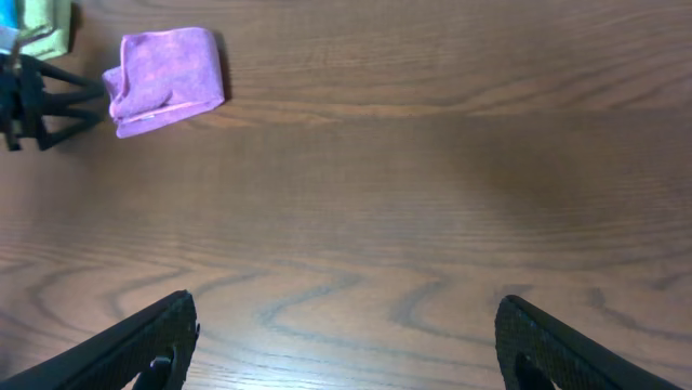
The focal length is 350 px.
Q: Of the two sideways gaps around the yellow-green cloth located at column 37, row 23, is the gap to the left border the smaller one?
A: yes
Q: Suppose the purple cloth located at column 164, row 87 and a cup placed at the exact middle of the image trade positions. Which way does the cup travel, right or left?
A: left
